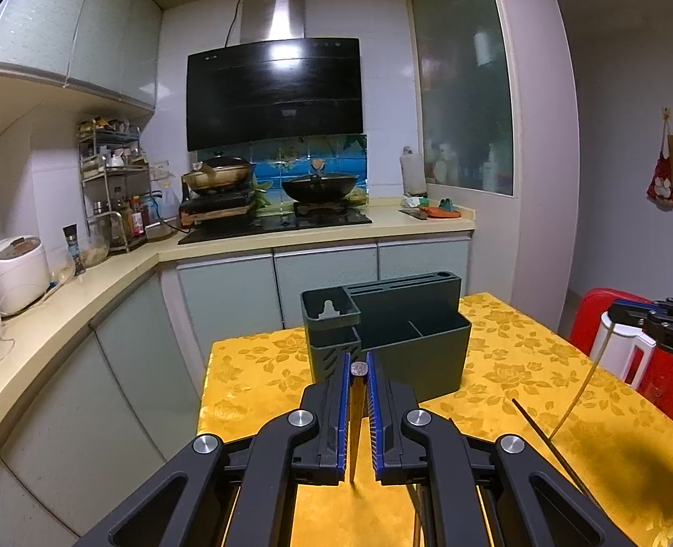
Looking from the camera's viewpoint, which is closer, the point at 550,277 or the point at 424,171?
the point at 550,277

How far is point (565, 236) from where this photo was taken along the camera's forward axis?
2.721 feet

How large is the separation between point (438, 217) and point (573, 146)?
2.001ft

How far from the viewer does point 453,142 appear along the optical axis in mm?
1143

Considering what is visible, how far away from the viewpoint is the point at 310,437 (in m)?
0.068

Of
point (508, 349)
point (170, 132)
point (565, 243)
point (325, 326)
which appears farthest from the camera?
point (170, 132)

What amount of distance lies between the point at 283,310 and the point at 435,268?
589 millimetres

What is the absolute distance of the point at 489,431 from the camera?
30.8cm

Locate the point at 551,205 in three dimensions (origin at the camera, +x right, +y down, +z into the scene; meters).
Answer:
(0.695, -0.230, 0.786)

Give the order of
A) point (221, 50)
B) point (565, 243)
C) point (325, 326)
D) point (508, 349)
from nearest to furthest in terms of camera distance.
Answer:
point (325, 326) < point (508, 349) < point (565, 243) < point (221, 50)

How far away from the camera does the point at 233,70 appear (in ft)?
3.660

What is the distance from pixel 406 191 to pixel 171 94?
4.478ft

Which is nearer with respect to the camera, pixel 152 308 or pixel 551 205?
pixel 551 205

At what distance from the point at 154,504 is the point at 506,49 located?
110.5 centimetres

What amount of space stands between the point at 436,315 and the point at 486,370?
15.1 centimetres

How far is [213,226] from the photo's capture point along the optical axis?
1.192 meters

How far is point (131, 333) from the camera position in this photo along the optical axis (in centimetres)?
72.5

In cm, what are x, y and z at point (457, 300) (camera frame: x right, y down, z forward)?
(16.4, 3.6, 38.7)

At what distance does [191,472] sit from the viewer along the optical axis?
1.91 inches

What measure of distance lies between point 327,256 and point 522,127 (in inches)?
30.21

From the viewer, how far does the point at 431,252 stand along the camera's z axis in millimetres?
1078

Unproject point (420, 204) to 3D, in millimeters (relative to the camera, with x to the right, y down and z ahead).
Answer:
(404, -337, 1410)

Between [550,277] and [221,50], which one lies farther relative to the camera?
[221,50]
